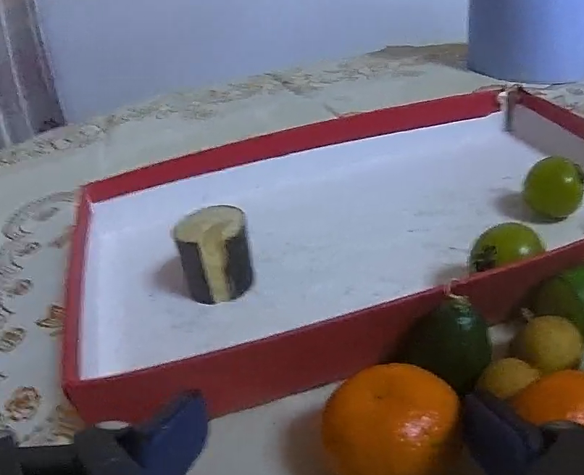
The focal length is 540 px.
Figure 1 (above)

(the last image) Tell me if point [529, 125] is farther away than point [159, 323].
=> Yes
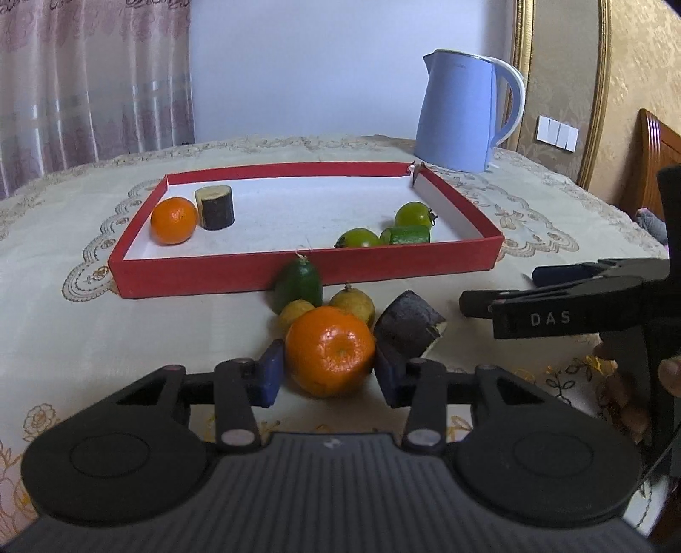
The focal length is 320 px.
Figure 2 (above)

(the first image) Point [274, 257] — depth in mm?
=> 280 mm
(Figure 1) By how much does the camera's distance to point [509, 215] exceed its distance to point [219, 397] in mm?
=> 106 mm
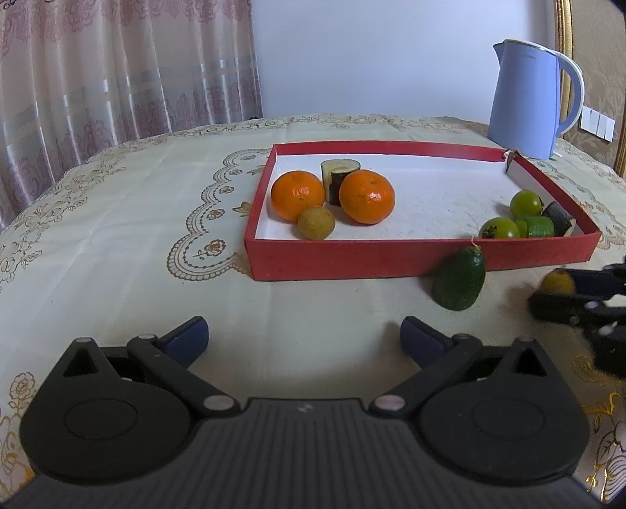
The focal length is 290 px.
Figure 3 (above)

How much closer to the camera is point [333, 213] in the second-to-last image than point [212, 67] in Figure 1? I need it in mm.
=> 871 mm
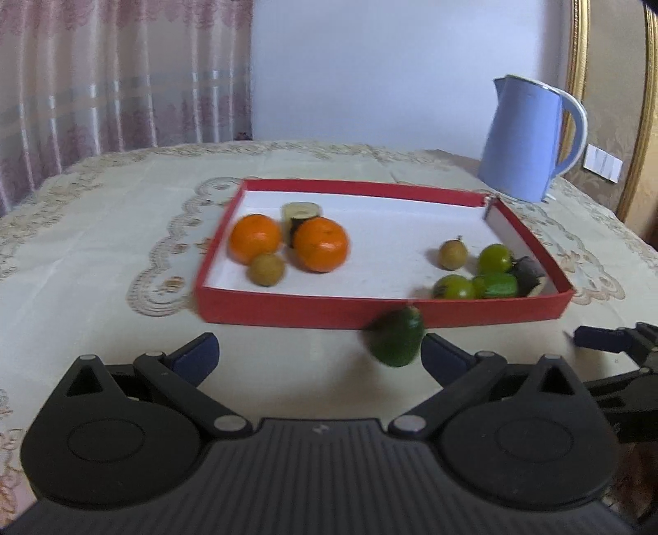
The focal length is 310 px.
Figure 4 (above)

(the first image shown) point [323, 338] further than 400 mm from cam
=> No
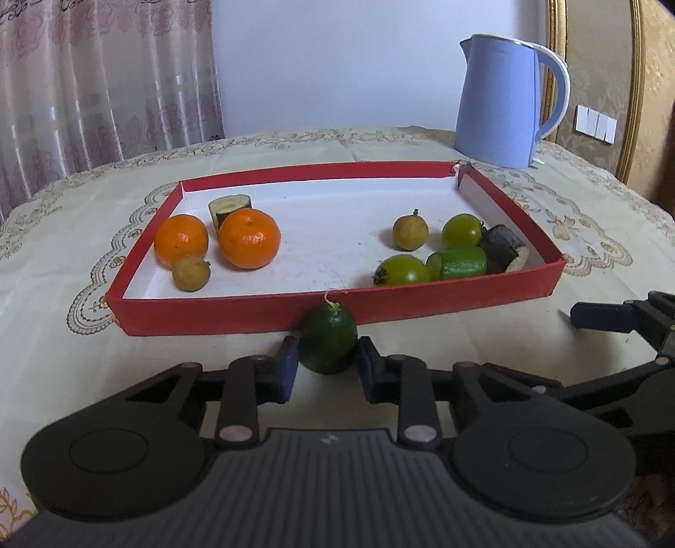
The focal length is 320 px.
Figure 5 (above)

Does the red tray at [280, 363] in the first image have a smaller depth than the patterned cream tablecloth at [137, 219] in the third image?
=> Yes
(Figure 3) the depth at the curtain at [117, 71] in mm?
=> 625 mm
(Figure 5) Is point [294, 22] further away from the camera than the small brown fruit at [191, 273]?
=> Yes
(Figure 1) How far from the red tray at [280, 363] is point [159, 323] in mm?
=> 85 mm
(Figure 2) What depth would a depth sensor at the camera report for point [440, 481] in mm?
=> 46 mm
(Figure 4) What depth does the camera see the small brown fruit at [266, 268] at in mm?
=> 227 mm
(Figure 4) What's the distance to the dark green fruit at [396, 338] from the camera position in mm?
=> 177 mm
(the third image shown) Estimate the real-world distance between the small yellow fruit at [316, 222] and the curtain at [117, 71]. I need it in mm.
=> 877 mm
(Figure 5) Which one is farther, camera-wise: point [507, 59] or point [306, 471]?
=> Point [507, 59]
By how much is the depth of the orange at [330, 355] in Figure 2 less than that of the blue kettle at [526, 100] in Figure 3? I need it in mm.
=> 244 mm
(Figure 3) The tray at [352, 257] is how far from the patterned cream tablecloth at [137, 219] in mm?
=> 229 mm
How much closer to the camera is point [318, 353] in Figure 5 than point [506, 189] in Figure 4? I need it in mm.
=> 335 mm
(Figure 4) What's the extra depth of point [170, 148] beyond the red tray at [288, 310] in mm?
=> 368 mm
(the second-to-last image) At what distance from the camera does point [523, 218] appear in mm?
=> 404 mm
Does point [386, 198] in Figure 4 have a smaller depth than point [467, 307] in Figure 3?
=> No
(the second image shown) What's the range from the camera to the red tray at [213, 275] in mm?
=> 203 mm
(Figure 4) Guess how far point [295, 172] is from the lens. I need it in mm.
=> 463 mm
